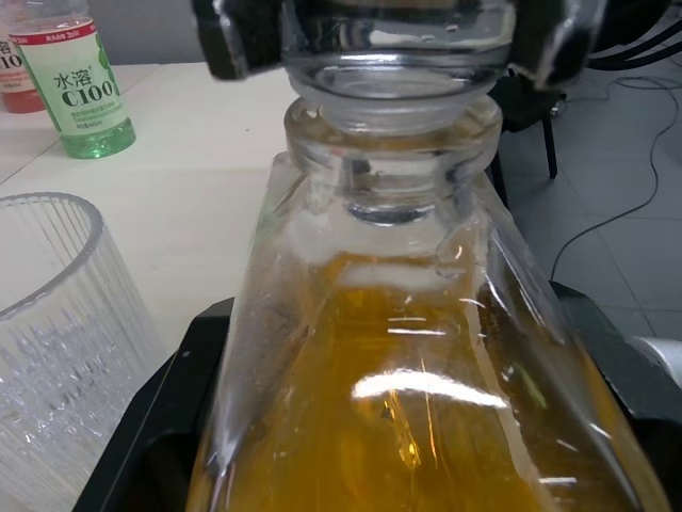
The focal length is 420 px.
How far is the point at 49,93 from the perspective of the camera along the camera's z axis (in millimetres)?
347

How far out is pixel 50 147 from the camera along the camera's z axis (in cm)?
40.4

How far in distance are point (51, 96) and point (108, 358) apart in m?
0.32

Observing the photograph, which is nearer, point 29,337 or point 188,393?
point 188,393

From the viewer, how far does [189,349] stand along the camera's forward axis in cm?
6.8

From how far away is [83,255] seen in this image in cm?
11.3

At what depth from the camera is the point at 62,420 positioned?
0.393ft

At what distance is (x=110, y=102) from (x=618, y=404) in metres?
0.42

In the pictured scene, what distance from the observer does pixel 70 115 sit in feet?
1.17

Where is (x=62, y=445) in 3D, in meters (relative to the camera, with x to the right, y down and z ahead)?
(-0.081, 0.056, 0.124)

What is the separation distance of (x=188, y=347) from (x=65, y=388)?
7.3cm

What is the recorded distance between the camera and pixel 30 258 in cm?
14.5

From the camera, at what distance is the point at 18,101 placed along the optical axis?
1.548 feet

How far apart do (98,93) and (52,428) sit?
0.33 m

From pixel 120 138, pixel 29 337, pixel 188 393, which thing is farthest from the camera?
pixel 120 138

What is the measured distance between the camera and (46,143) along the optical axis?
411mm

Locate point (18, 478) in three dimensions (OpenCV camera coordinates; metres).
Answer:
(-0.096, 0.067, 0.127)

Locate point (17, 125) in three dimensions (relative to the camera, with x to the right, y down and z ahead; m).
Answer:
(-0.344, -0.142, 0.452)

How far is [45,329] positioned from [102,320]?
0.056 feet

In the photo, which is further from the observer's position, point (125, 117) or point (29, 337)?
point (125, 117)

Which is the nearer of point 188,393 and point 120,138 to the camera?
point 188,393

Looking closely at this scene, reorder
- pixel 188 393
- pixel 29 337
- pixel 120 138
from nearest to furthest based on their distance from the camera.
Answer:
pixel 188 393, pixel 29 337, pixel 120 138
